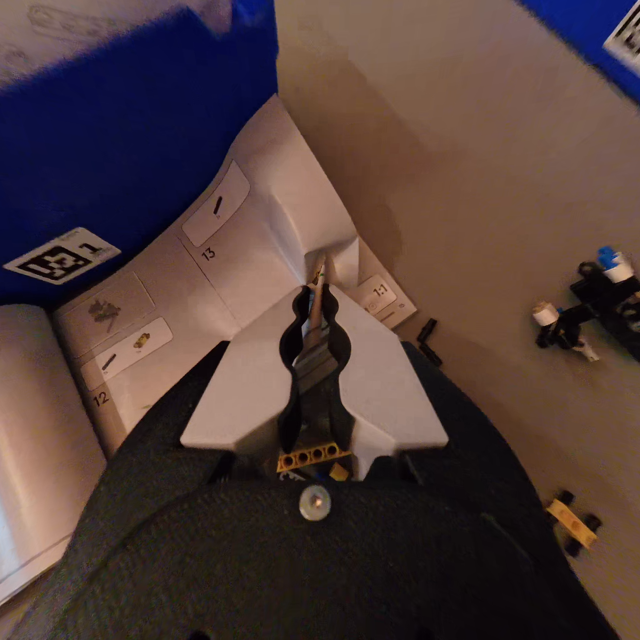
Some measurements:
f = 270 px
Distance from camera to the surface at [353, 59] minus distance to the white instruction booklet at pixel [166, 311]: what is it? In centimetres, please. 5.1 cm
From the camera, how far is the blue bin at pixel [120, 138]? In centimetres, please. 10.6 cm
How far does the camera sit from the surface at [340, 274]? In centimetres, please. 15.2 cm
Between the blue bin at pixel [120, 138] and the white instruction booklet at pixel [166, 311], how far is it? In centimetres, please. 8.9 cm
